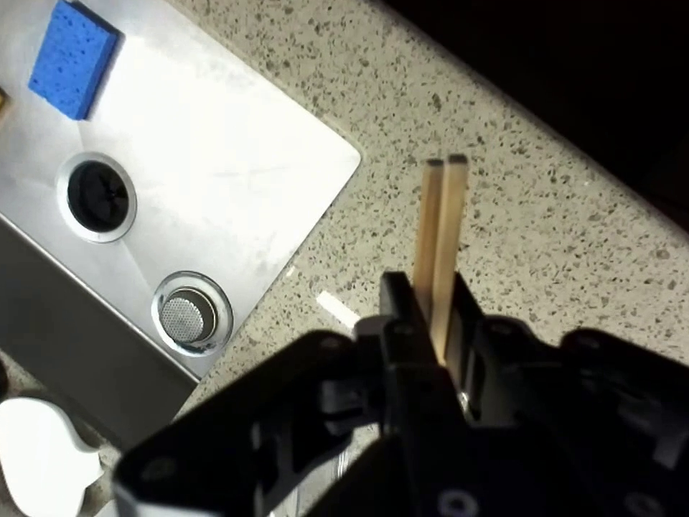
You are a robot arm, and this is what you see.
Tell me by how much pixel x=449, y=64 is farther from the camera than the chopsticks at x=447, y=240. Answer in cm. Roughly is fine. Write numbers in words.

Twenty-two centimetres

